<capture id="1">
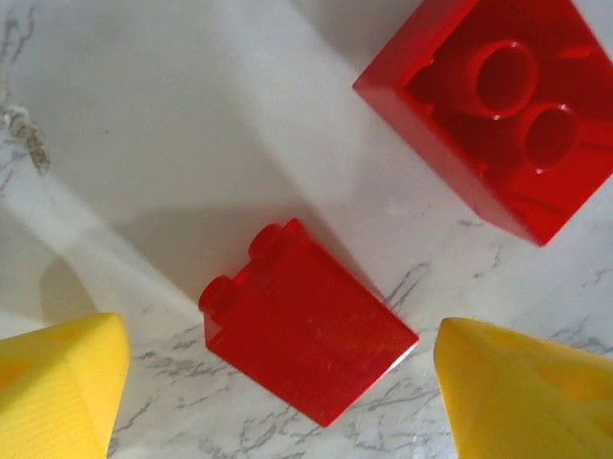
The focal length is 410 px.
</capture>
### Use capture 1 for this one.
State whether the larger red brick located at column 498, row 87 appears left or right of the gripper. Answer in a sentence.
In the photo, the larger red brick located at column 498, row 87 is found to the right of the gripper.

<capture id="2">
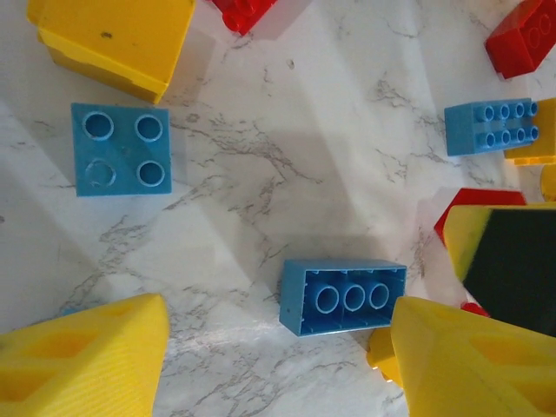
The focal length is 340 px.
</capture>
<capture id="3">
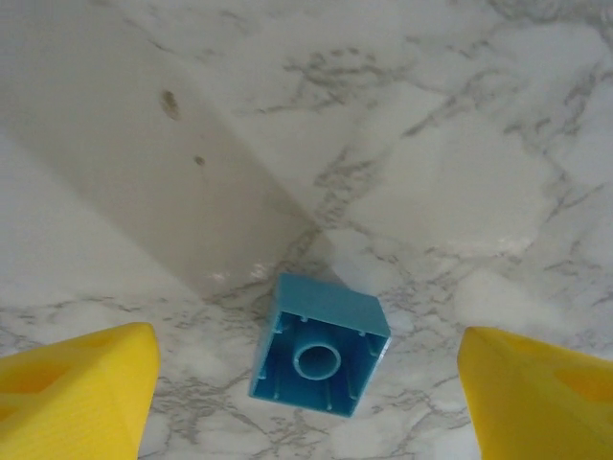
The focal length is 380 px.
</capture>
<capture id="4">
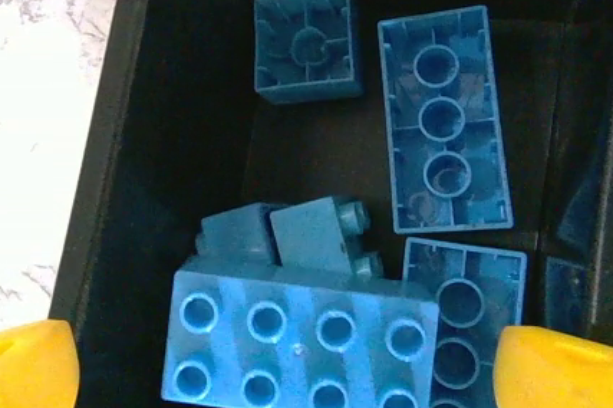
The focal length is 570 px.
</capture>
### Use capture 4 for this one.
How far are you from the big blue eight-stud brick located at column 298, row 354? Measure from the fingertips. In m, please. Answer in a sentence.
From the fingertips, the distance to the big blue eight-stud brick located at column 298, row 354 comes to 0.043 metres.

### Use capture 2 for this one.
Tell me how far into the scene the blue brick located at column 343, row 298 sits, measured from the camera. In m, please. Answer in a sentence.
The z-distance from the camera to the blue brick located at column 343, row 298 is 0.162 metres.

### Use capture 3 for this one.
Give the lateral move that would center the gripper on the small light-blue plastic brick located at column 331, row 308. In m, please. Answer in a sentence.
The horizontal offset in the image from the tool tip to the small light-blue plastic brick located at column 331, row 308 is 0.006 metres right.

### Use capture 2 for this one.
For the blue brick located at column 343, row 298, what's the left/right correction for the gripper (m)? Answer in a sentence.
Measured sideways from the fingers, the position of the blue brick located at column 343, row 298 is 0.030 metres right.

